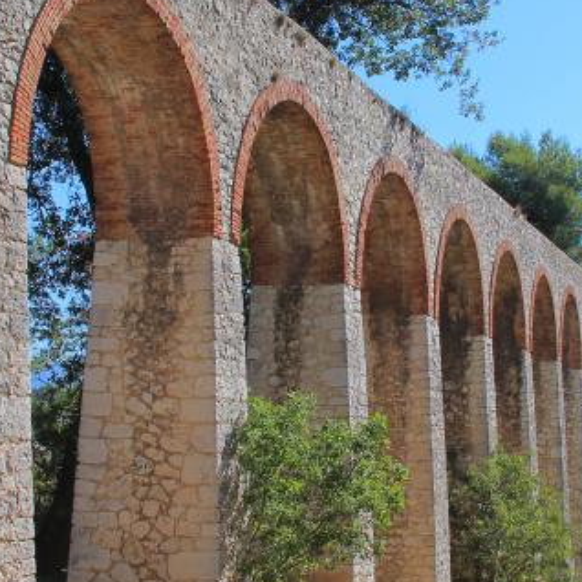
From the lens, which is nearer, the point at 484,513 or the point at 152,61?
the point at 152,61

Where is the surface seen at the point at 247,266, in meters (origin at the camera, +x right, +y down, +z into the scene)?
(-0.56, -0.33, 16.97)

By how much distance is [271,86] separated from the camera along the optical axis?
1191 cm

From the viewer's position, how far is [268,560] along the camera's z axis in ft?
34.6

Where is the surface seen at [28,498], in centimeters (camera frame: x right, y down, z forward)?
(-159, 125, 789)

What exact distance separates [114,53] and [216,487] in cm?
350

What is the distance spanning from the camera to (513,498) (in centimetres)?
1707

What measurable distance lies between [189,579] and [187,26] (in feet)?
14.3

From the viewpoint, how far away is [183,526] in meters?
10.1

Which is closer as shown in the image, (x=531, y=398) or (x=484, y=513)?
(x=484, y=513)

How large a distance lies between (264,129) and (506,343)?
10176 millimetres

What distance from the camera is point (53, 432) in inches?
671

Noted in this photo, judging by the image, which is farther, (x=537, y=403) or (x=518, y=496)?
(x=537, y=403)

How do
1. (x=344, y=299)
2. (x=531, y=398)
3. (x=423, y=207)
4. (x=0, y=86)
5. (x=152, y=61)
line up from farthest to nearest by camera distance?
(x=531, y=398), (x=423, y=207), (x=344, y=299), (x=152, y=61), (x=0, y=86)

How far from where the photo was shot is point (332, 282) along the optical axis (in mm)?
13491

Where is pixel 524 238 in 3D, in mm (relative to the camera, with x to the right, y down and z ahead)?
(3989, -896, 22199)

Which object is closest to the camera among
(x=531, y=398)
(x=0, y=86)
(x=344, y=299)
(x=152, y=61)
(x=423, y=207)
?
(x=0, y=86)

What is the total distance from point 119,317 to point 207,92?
198 centimetres

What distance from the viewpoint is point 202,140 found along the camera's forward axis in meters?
10.5

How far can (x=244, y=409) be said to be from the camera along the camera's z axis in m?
10.7

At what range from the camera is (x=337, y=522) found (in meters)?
11.0

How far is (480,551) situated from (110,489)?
7.87m

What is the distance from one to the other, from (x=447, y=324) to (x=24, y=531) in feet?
38.5
